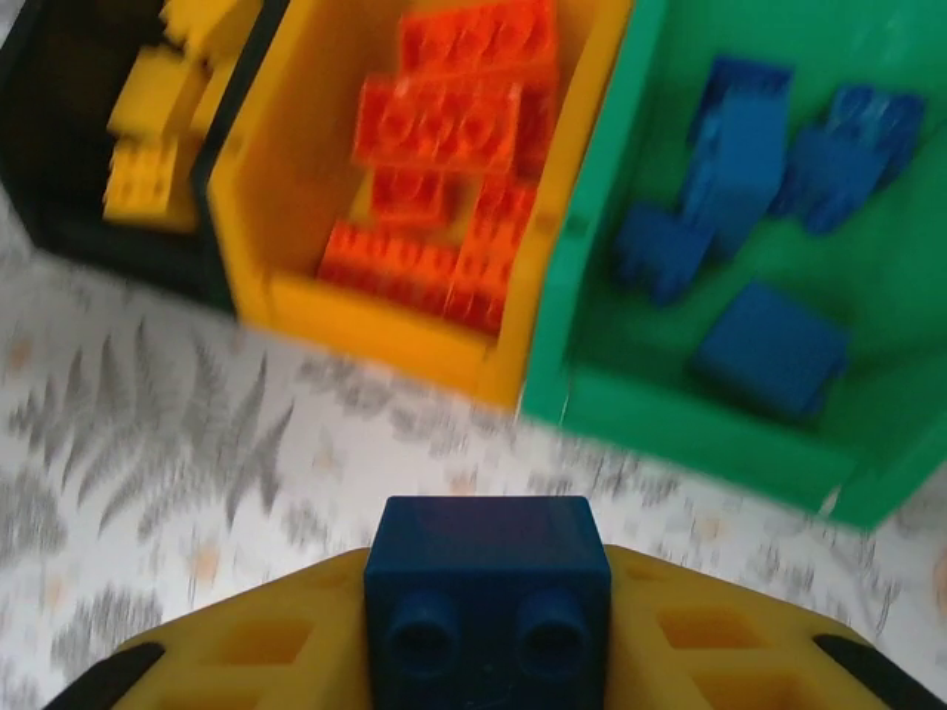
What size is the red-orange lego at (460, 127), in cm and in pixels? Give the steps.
Physical size: about 6.4 cm
Endpoints: (359, 122), (517, 131)
Size in the image = sqrt((517 - 359)^2 + (131 - 122)^2) = 158 px
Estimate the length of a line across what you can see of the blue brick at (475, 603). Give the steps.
Physical size: about 3.1 cm
Endpoints: (366, 603), (608, 603)
Size in the image = 608 - 366 = 242 px
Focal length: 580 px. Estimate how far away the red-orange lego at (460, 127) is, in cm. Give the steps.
Distance from the camera = focal length * physical size / size in the image = 580 * 6.4 / 158 = 23.5 cm
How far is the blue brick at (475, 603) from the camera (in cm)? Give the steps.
Distance from the camera = focal length * physical size / size in the image = 580 * 3.1 / 242 = 7.4 cm
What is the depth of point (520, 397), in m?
0.205
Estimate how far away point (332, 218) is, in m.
0.258
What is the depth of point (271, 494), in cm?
25.5
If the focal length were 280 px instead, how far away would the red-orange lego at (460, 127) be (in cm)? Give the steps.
Distance from the camera = focal length * physical size / size in the image = 280 * 6.4 / 158 = 11.3 cm
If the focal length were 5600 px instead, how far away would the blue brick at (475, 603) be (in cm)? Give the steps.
Distance from the camera = focal length * physical size / size in the image = 5600 * 3.1 / 242 = 71.7 cm
